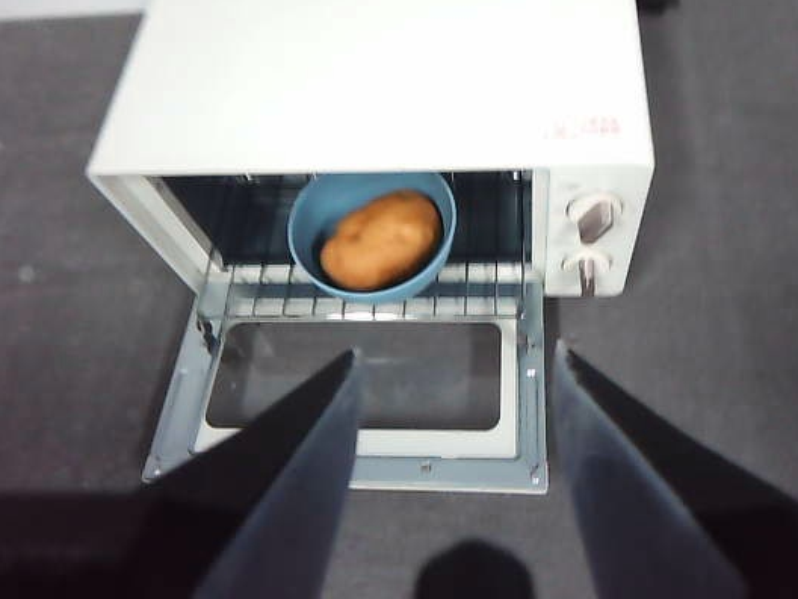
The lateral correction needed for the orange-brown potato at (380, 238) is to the left.
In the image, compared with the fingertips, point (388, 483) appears lower.
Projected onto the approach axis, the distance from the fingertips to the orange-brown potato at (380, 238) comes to 328 mm.
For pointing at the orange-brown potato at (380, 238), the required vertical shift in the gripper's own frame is down.
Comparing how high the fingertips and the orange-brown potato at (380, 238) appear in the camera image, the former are lower.
